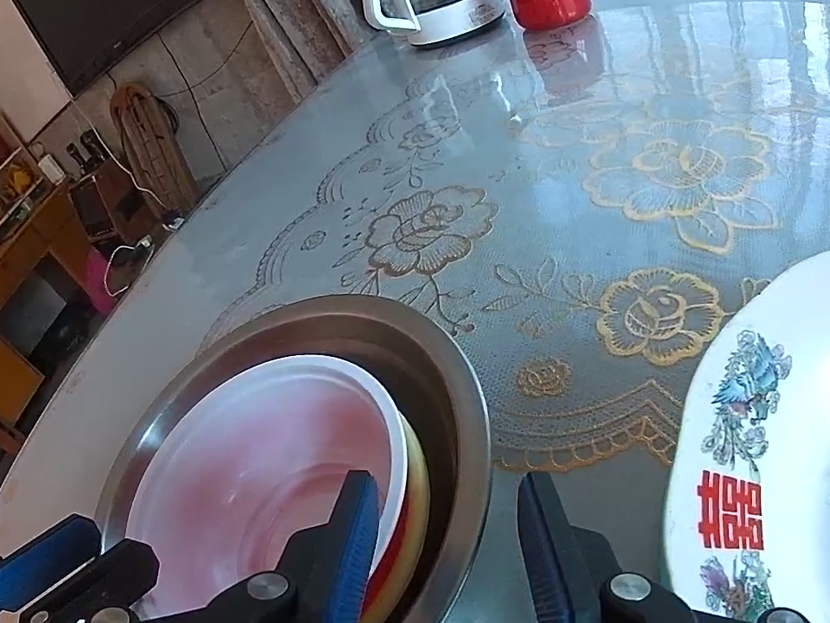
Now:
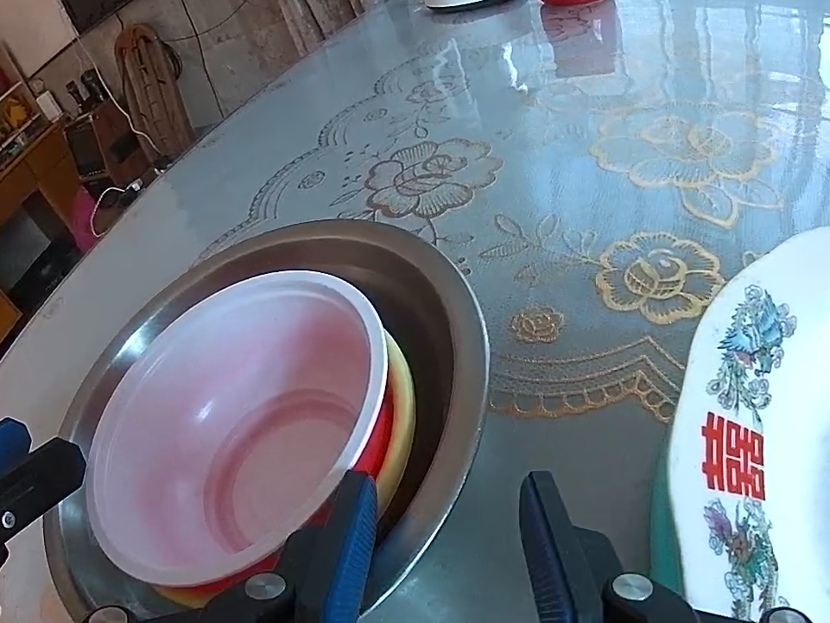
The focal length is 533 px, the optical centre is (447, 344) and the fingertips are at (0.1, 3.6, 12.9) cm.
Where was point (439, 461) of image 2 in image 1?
[453, 530]
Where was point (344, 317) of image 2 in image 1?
[352, 395]
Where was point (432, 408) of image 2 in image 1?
[443, 479]
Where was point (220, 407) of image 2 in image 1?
[245, 488]
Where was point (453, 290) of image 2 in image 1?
[450, 362]
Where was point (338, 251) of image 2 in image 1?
[341, 326]
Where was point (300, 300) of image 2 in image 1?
[309, 382]
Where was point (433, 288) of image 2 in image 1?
[431, 361]
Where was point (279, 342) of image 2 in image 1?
[293, 422]
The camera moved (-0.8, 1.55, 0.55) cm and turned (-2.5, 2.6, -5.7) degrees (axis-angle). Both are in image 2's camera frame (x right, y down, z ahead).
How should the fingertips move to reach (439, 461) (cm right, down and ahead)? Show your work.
Match in image 1: (453, 530)
Lens distortion: too large to triangulate
Estimated depth ~ 12.8 cm
Right of the camera = (x - centre x) * depth / focal length = (439 - 447) * 12.8 / 533 = -0.2 cm
Down from the camera = (y - centre y) * depth / focal length = (461 - 344) * 12.8 / 533 = 2.8 cm
From the fingertips = (right, down, depth) - fingertips = (-0.2, 2.8, 12.8) - (0.1, 3.6, 12.9) = (-0.3, -0.8, -0.1) cm
Is that point where the fingertips would close? yes
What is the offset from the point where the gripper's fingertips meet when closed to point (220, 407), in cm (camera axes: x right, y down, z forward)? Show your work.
Match in image 1: (245, 488)
Lens distortion: too large to triangulate
Estimated depth ~ 19.5 cm
Right of the camera ~ -8.9 cm
Down from the camera ~ 2.4 cm
From the fingertips = (right, down, depth) - fingertips = (-8.9, 2.4, 19.5) - (0.1, 3.6, 12.9) = (-9.0, -1.2, 6.6) cm
Is that point where the fingertips would close? no
